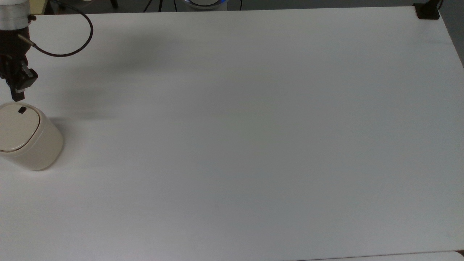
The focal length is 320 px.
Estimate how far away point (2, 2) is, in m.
0.557
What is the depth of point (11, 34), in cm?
60.1
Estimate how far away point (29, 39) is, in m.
0.645
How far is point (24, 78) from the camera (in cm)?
64.5
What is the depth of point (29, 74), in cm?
65.0
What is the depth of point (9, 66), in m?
0.646
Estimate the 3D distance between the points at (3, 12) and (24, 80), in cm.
13.6
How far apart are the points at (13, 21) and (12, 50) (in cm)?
6.1
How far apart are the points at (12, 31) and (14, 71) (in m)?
0.079
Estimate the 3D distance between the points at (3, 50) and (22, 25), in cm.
6.1
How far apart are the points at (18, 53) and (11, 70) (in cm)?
4.9
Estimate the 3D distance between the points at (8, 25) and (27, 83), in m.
0.125
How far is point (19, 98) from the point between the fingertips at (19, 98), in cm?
1.8
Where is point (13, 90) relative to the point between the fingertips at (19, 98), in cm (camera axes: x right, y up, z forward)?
0.8, 1.4, -2.8
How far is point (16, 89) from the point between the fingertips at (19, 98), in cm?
3.5
